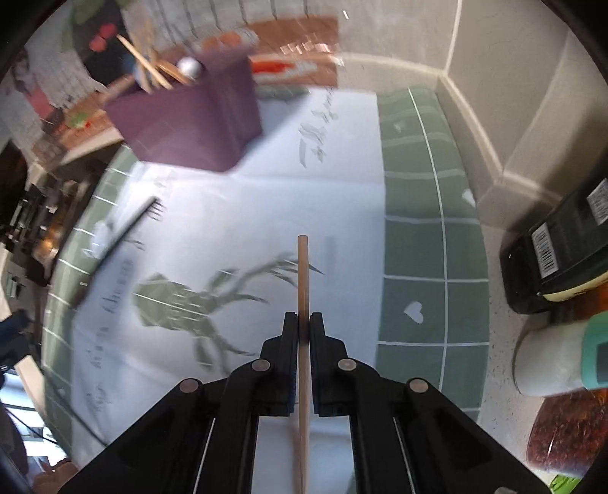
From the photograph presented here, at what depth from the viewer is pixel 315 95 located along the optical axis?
0.836 feet

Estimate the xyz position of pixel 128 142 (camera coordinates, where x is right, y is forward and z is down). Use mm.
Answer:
(-223, 209, -147)

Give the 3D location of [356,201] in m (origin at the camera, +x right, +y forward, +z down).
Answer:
(0.044, 0.184, -0.046)

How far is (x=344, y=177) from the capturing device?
196mm

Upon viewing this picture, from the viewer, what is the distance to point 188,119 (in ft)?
0.505

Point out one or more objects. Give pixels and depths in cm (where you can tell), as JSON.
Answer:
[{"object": "mat", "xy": [414, 190], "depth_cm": 17.7}, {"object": "wooden chopstick", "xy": [303, 274]}]

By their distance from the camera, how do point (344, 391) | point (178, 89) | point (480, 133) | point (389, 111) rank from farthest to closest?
1. point (389, 111)
2. point (480, 133)
3. point (178, 89)
4. point (344, 391)

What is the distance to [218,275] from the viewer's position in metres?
0.172

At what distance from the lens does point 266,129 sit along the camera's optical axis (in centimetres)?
23.4

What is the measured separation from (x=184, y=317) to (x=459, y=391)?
208mm

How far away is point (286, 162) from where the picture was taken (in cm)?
21.0

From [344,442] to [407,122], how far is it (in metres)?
0.294

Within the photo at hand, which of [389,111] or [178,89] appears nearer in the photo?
[178,89]

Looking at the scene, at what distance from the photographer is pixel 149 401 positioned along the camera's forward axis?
0.131m

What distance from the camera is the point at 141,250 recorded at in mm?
190

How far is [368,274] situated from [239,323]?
97 millimetres

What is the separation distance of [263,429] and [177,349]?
0.086 m
